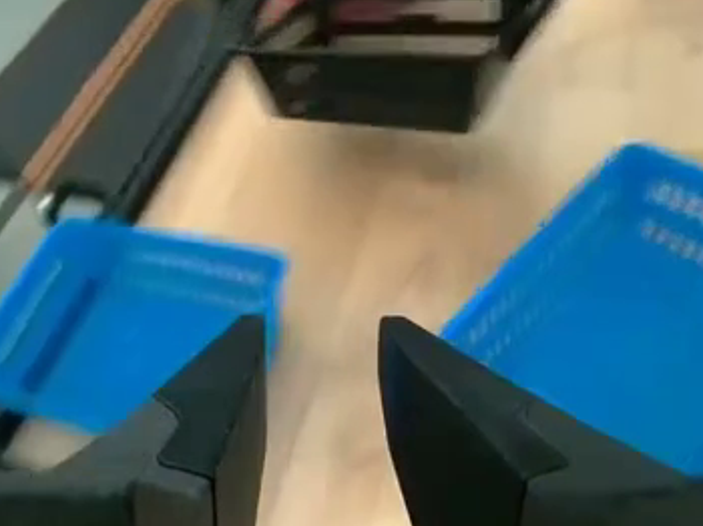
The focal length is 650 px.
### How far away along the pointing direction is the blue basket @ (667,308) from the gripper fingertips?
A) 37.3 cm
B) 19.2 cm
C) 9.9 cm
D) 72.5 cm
B

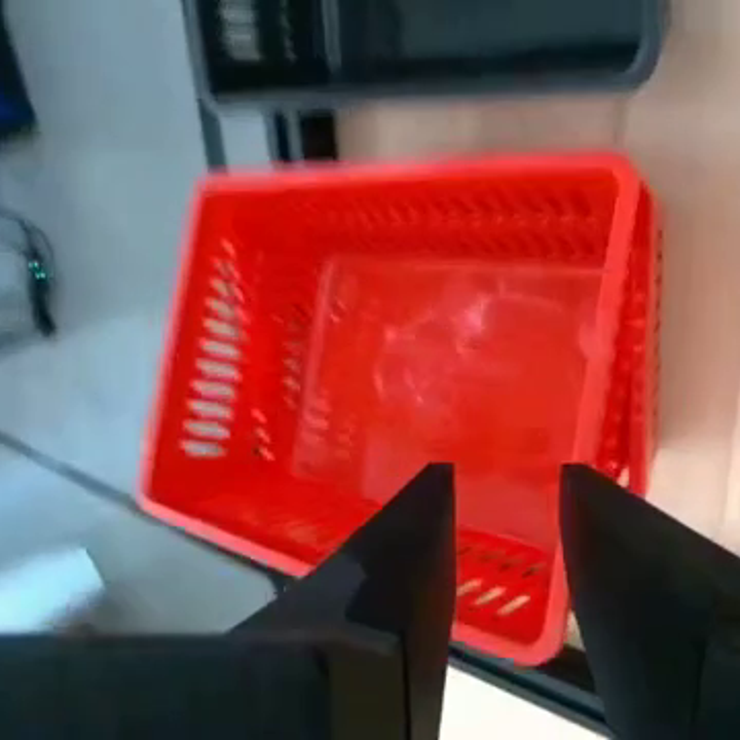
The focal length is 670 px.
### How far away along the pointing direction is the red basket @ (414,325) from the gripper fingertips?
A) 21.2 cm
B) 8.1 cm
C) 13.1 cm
C

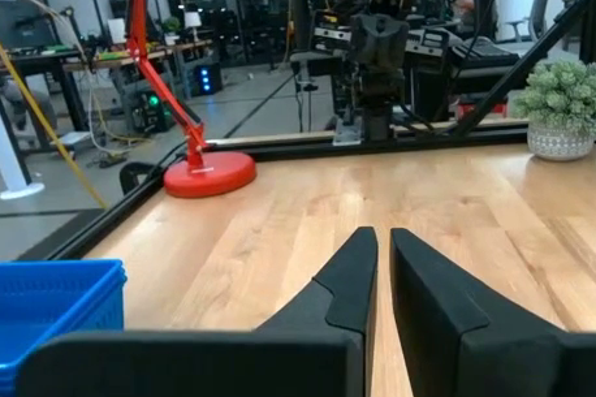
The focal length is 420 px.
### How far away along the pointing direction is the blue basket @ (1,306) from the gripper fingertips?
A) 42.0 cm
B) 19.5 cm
B

